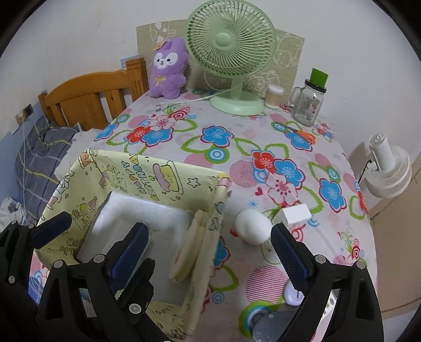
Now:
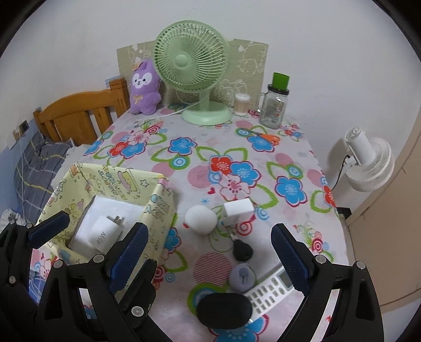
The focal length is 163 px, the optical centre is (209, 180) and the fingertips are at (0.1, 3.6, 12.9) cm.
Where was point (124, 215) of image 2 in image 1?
[152, 220]
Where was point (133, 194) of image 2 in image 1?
[170, 195]
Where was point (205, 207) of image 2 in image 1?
[256, 211]
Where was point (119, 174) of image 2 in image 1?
[154, 168]
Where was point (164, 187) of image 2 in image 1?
[227, 190]
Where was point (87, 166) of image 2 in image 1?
[104, 154]
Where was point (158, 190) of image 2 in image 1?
[223, 196]
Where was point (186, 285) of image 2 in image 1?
[237, 305]
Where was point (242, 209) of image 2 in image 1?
[301, 216]
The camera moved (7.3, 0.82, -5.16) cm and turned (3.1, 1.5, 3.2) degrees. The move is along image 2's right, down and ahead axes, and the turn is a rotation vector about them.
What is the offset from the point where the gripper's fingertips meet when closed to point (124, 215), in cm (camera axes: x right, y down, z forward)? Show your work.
Match in image 1: (152, 220)
Lens distortion: too large to triangulate
Estimated depth ≈ 26.2 cm
Right of the camera ≈ -15.5 cm
Down from the camera ≈ 6.5 cm
Offset = (right, down, depth) − fingertips = (-15.5, 6.5, 26.2) − (0.1, 3.6, 12.9) = (-15.6, 2.9, 13.3) cm
Would the fingertips close on that exact spot? no
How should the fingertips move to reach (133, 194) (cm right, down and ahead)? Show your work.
Match in image 1: (170, 195)
Lens distortion: too large to triangulate
Estimated depth ≈ 24.6 cm
Right of the camera ≈ -12.5 cm
Down from the camera ≈ 2.3 cm
Offset = (right, down, depth) − fingertips = (-12.5, 2.3, 24.6) − (0.1, 3.6, 12.9) = (-12.6, -1.3, 11.7) cm
Would the fingertips close on that exact spot? no
